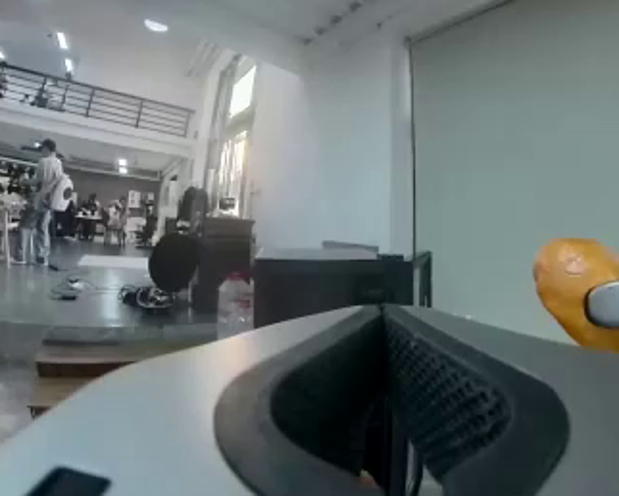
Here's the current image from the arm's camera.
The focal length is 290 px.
does the point at (208, 147) sit closer to the lens than the potato seen at (583, 291) does
Format: JSON
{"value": false}
Next, the distance between the potato seen at (583, 291) and the point at (396, 116). I need it in meters. Format: JSON
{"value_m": 2.08}
I want to know how far the point at (396, 116) is from the camera. I need it in meters. Format: JSON
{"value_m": 1.91}
Tell me by how much the point at (395, 133) is farther from the camera than the point at (258, 320). I need it in meters. Format: JSON
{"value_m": 1.07}
For this image, is the point at (466, 195) less than 0.86 meters away from the camera? Format: JSON
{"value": false}
What's the depth to the point at (254, 25) in meters? Format: JSON
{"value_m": 2.34}
The point at (368, 245) — depth in meters? Format: JSON
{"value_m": 2.09}
If I drew a straight line from the point at (208, 147) to the point at (466, 195), how long would it be in meters? Format: JSON
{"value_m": 4.95}
